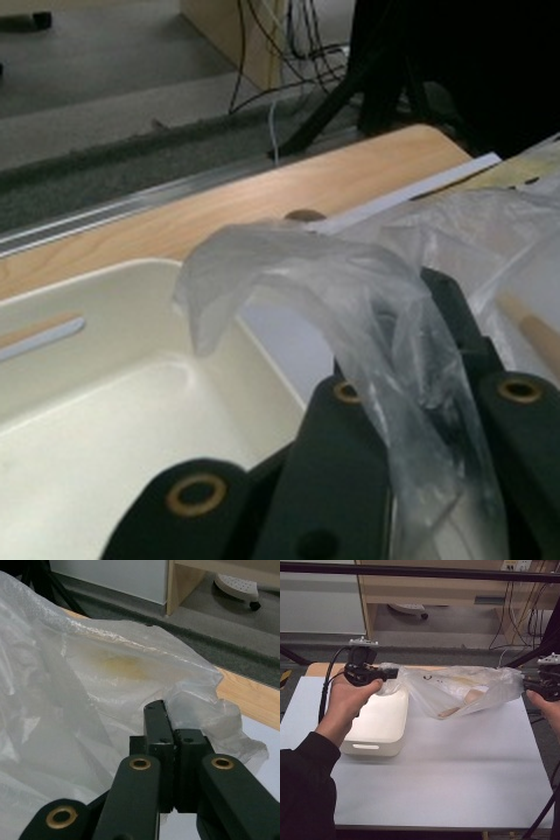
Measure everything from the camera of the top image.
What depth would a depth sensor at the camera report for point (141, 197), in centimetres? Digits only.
135

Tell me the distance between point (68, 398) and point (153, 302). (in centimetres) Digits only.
8

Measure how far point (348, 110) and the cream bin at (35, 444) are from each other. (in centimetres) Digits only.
158

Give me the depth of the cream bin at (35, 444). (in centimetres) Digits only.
32

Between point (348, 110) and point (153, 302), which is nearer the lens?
point (153, 302)

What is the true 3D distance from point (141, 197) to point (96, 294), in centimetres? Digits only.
110

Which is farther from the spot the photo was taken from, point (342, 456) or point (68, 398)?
point (68, 398)

